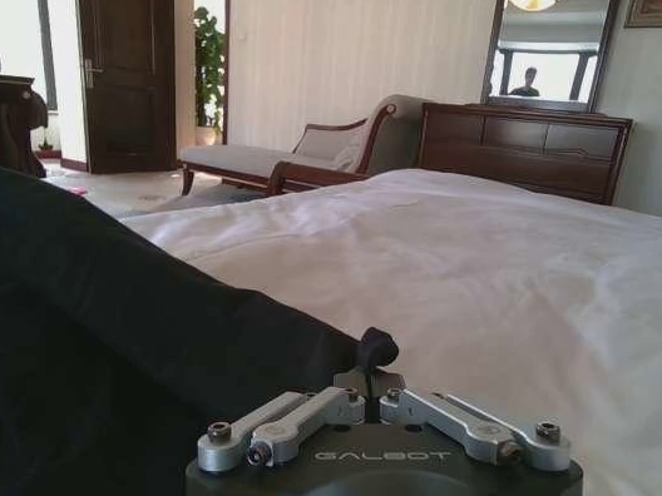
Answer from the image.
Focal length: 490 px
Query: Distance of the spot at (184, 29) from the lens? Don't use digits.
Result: Seventeen feet
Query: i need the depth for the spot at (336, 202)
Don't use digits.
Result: Three feet
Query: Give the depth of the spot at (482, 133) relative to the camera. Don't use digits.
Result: Ten feet
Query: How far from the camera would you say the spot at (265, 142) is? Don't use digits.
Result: Fifteen feet
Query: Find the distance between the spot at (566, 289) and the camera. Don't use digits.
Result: Two feet
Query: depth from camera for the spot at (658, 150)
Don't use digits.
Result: Nine feet
